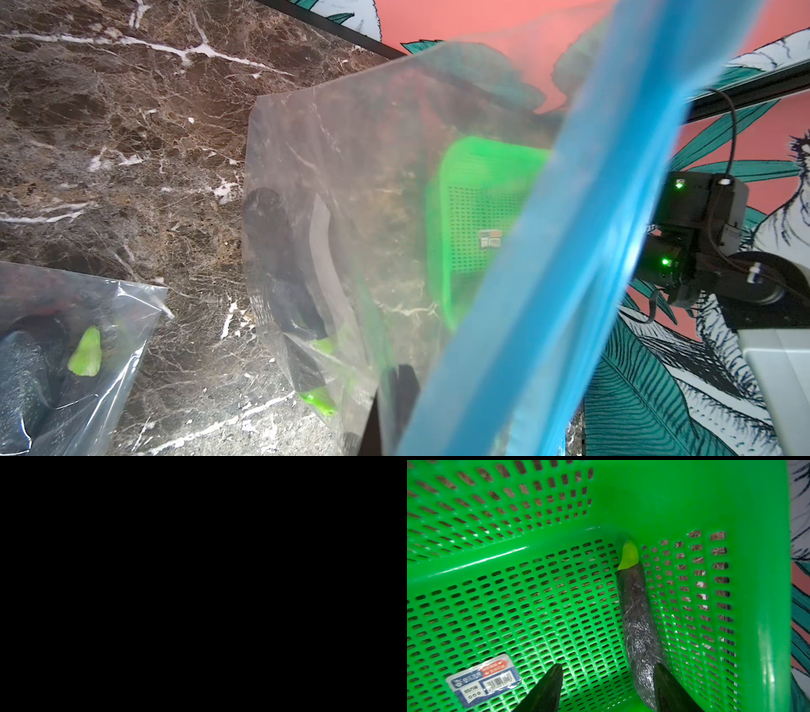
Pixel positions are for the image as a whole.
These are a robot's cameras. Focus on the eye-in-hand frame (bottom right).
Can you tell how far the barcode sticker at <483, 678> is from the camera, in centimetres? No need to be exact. The estimated depth of the barcode sticker at <483, 678> from the camera is 14 cm.
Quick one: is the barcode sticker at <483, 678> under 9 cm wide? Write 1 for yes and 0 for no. 1
